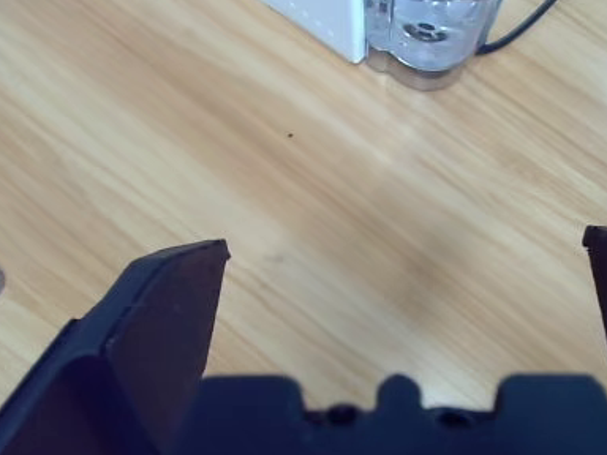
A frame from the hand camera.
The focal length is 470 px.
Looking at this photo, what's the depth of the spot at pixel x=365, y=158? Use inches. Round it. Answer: The spot at pixel x=365, y=158 sits about 14 inches away.
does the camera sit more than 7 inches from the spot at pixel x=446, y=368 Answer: yep
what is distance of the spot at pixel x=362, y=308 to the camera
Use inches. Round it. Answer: Looks like 12 inches.
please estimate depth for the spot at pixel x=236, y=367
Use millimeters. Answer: About 314 millimeters from the camera.
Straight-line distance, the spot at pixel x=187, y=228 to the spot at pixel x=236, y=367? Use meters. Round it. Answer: roughly 0.10 meters
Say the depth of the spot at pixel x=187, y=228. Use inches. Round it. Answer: It's 14 inches away.
